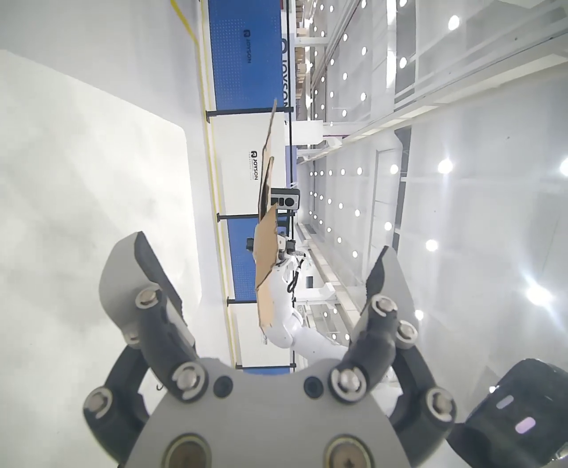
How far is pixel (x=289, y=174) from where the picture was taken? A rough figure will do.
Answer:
325 centimetres
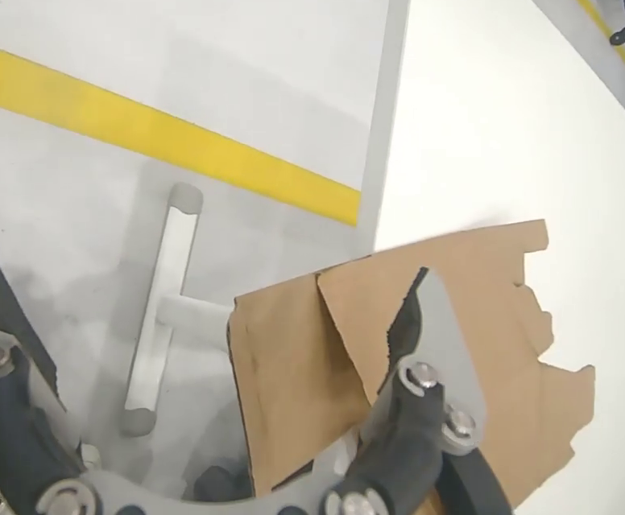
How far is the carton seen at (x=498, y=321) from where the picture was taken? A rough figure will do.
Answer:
26 centimetres
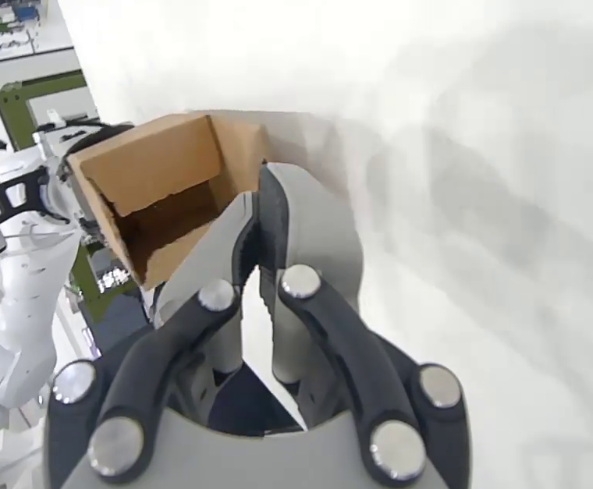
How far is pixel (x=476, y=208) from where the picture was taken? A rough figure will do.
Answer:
11 centimetres
